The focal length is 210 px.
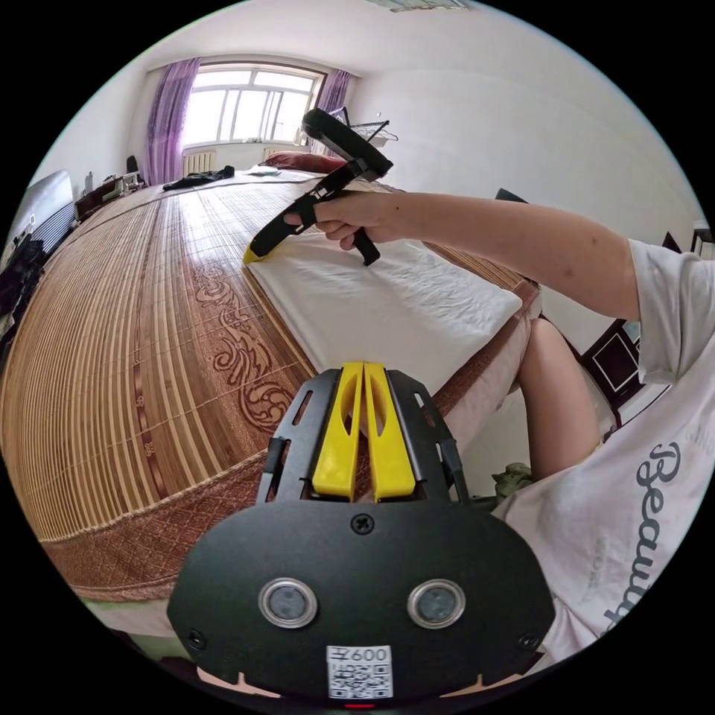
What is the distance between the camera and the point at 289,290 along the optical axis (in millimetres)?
347

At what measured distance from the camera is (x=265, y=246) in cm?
35.8

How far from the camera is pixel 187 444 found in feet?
0.56

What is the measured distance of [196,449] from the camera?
172 mm

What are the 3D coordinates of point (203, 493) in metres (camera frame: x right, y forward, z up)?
(-0.158, 0.148, -0.128)

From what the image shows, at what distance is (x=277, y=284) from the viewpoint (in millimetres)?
352

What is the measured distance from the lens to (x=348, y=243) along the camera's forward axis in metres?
0.39

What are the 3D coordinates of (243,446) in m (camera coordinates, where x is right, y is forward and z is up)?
(-0.127, 0.192, -0.088)

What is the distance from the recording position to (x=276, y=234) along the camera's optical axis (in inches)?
13.68

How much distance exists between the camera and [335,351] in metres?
0.29

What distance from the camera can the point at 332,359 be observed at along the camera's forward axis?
0.28m
